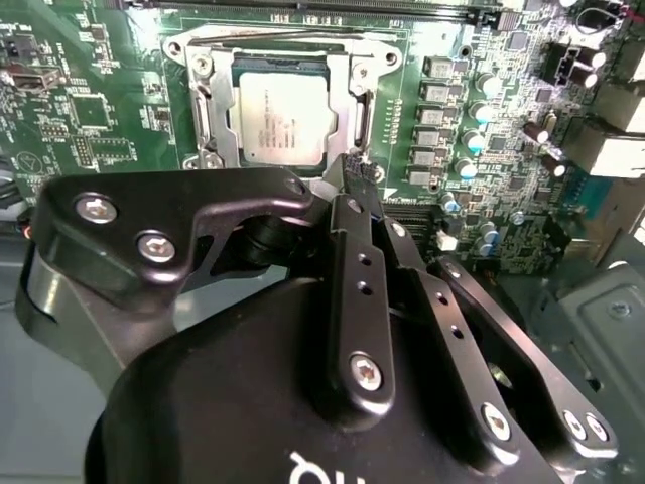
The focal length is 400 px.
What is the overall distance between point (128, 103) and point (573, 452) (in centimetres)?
20.8

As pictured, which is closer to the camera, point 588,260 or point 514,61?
point 514,61

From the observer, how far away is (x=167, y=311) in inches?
3.00

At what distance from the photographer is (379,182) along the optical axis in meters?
0.209

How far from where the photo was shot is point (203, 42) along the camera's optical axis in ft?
0.548

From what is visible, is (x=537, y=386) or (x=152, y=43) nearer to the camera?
(x=537, y=386)

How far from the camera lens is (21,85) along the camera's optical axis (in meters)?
0.169

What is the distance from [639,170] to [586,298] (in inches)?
2.38

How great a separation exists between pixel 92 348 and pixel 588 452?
0.326 feet

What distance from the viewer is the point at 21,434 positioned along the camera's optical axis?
0.497 feet

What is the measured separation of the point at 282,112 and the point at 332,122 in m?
0.023

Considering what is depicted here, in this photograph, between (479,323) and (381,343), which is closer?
(381,343)

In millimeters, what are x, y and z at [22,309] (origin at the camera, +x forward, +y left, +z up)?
(79, 60, -14)

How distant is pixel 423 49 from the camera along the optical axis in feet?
0.565

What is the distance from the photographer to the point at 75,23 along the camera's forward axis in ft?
0.549

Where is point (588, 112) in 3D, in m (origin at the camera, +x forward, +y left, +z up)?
(0.185, -0.126, 0.060)

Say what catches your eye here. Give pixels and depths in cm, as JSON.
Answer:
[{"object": "cpu cover", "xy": [206, 101], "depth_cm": 18.0}]

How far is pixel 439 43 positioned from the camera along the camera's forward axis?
17.1 cm
